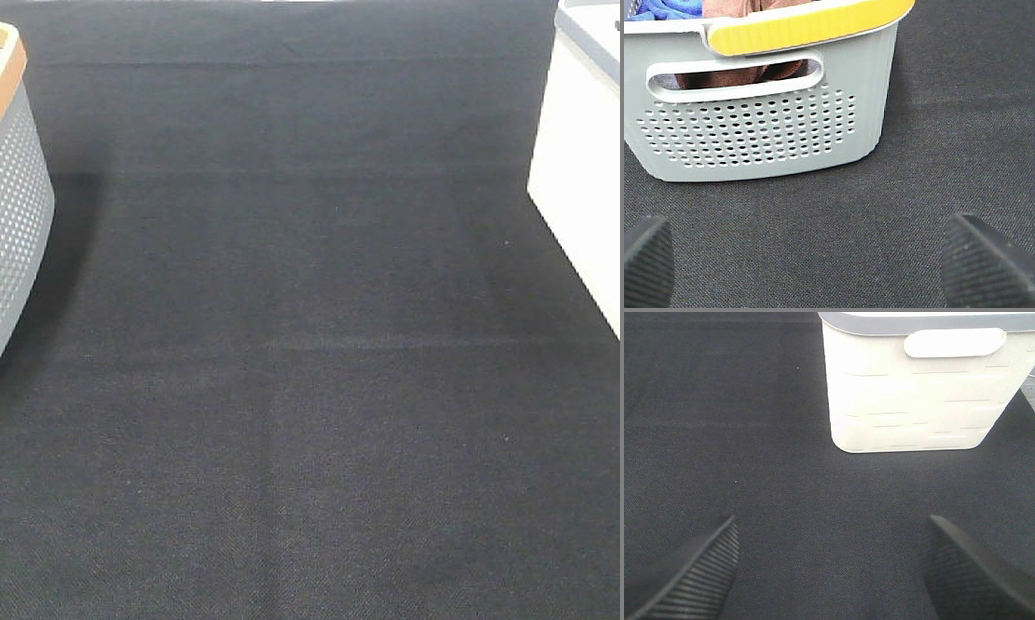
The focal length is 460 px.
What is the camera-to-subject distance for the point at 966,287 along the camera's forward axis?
0.110 metres

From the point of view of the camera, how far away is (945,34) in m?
0.547

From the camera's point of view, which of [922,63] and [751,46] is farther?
[922,63]

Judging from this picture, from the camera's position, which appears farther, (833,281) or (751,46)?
(833,281)

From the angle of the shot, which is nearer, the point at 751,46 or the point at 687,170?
the point at 751,46

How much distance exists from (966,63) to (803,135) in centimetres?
23.6

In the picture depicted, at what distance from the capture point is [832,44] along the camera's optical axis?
0.306 meters

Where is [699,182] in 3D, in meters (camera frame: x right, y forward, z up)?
(-0.122, 0.428, -0.027)

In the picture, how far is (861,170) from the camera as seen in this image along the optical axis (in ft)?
1.419

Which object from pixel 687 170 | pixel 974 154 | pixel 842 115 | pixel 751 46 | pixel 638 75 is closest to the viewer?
pixel 751 46

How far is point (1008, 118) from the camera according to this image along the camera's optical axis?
1.529 feet

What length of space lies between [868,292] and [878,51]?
0.603ft

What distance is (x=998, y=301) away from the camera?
96mm

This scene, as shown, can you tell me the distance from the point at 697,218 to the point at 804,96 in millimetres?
154

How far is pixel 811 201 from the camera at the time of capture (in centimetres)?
41.3

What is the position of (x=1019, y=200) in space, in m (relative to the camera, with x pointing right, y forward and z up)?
(0.163, 0.410, -0.040)

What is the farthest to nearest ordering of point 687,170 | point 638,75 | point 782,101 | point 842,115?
point 687,170, point 842,115, point 782,101, point 638,75

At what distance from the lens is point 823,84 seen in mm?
336

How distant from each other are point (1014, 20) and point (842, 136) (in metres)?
0.304

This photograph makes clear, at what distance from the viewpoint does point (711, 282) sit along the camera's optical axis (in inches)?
14.61

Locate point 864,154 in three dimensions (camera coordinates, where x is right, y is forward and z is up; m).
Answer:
(0.033, 0.430, -0.001)

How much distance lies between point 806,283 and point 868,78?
167mm

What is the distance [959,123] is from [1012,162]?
0.062 meters
